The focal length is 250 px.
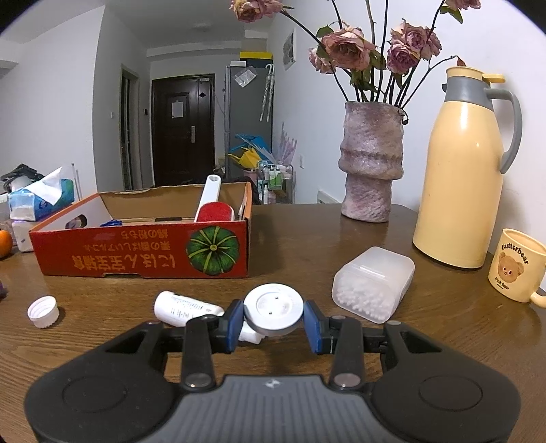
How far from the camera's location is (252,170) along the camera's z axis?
2501 mm

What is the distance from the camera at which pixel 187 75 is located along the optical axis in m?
3.586

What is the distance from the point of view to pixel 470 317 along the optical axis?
212 millimetres

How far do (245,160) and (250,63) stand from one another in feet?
4.238

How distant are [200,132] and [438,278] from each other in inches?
182.53

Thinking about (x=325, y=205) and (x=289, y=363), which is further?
(x=325, y=205)

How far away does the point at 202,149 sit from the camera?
426.0cm

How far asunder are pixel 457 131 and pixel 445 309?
0.246 m

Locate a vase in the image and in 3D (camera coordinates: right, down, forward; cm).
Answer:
(370, 164), at (17.9, -15.2, 43.0)

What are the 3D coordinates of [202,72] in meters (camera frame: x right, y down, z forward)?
(-1.271, -3.103, 3.618)

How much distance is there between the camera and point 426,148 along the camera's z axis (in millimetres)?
613

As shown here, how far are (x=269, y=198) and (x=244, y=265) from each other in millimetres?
1785

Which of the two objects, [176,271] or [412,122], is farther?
[412,122]

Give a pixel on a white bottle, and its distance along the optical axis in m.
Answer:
(184, 308), 0.195 m

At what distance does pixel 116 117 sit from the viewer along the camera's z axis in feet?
8.206

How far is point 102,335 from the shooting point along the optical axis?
18.5 cm

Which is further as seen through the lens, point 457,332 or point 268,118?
point 268,118

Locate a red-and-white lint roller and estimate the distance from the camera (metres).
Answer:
(213, 204), 0.365 metres

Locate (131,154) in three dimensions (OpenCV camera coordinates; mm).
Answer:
(-2207, -1424, 3302)

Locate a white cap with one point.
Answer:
(43, 311)

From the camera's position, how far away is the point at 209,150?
14.111 ft

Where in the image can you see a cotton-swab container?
(374, 285)

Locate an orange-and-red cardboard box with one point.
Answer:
(137,252)
